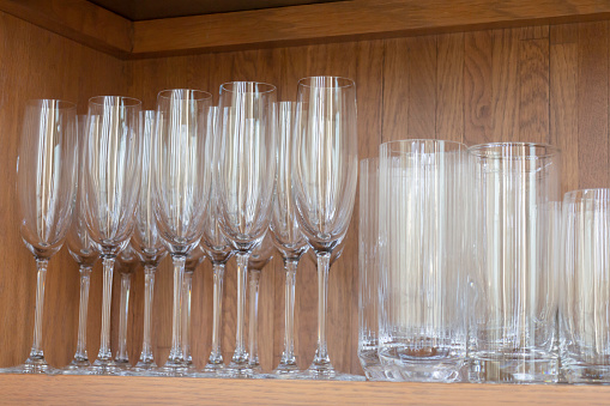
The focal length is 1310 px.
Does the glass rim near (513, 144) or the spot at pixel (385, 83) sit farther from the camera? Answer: the spot at pixel (385, 83)
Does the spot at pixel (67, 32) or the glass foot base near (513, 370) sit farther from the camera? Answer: the spot at pixel (67, 32)
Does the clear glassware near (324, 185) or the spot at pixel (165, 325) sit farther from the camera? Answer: the spot at pixel (165, 325)
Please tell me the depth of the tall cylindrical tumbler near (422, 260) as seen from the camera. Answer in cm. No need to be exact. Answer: approximately 94 centimeters
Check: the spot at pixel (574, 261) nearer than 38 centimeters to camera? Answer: no
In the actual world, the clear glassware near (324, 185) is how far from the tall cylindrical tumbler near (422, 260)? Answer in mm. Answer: approximately 94 millimeters
